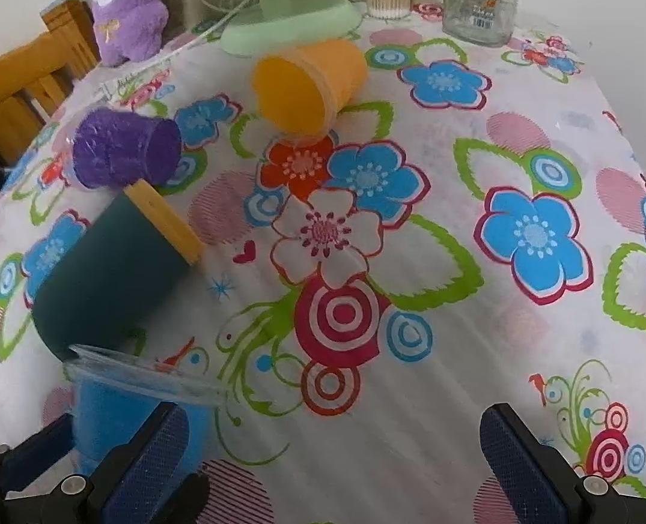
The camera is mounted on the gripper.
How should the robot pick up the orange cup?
It should grip the cup gently around its sides, since it is lying tipped over and could roll or be squashed.

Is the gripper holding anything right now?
No, its jaws are open with nothing gripped between them, though a clear cup with blue in it is right by the left jaw.

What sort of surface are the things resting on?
They are on a table covered with a white cloth printed with colourful flowers, leaves and circles.

Work out how far the orange cup at (307, 85) is from the dark teal cup at (109, 283).
~171 millimeters

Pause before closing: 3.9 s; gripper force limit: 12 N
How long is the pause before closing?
The pause before closing is 3.9 s.

